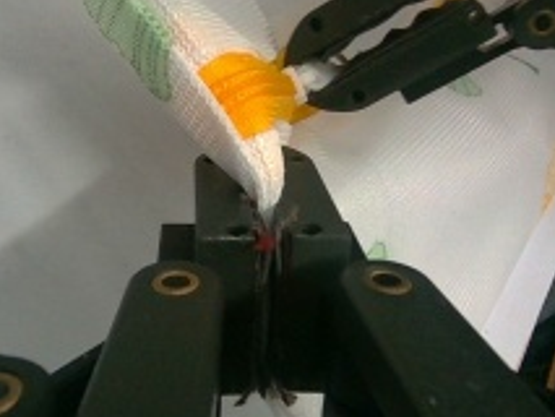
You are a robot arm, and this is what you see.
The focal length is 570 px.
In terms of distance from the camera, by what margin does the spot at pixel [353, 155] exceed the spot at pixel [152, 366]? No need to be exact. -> around 14cm
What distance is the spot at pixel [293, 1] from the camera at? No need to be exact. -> around 21cm
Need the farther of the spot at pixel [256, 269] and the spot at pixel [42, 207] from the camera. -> the spot at pixel [42, 207]
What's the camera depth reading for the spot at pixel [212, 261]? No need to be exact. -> around 8cm
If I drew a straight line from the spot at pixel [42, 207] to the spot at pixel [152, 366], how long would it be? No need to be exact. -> around 9cm
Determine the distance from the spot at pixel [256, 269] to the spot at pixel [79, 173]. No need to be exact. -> around 8cm
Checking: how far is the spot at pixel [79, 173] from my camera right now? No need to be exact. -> around 14cm
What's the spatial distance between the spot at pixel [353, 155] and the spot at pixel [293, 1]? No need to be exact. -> around 6cm
